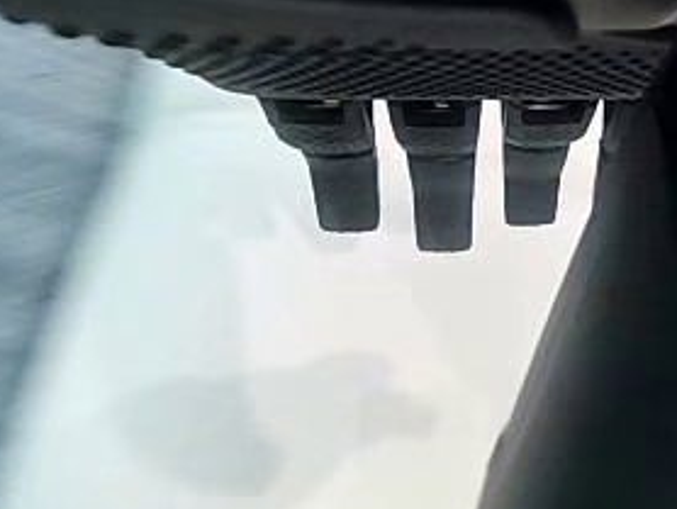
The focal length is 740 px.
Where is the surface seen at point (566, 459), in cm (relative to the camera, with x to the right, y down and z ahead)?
(2.7, 2.5, 8.8)

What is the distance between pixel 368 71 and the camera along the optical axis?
0.280ft

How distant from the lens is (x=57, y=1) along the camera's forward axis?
0.226ft

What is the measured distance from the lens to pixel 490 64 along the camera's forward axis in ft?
0.260

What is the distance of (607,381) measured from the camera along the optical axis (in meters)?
0.080

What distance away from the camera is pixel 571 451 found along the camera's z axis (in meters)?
0.087

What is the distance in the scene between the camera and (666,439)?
0.246 ft

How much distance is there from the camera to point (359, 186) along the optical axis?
148 mm

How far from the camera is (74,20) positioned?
7.2cm

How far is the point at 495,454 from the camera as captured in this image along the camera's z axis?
0.352ft
